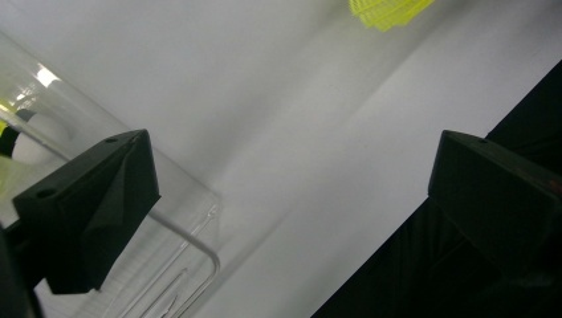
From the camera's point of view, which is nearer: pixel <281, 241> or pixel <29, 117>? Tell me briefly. Pixel <29, 117>, by the look of it.
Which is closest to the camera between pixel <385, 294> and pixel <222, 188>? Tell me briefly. Pixel <222, 188>, I think.
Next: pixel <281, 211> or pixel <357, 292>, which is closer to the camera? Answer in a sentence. The closer one is pixel <281, 211>.
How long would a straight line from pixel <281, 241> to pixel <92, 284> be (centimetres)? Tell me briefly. Roughly 16.2 cm in a straight line.
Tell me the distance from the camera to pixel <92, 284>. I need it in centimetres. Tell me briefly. Roughly 6.4 cm from the viewpoint.
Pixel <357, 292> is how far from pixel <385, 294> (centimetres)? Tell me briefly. Somewhere around 3.2 cm.
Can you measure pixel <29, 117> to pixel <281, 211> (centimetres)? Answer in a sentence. That's roughly 15.6 cm.
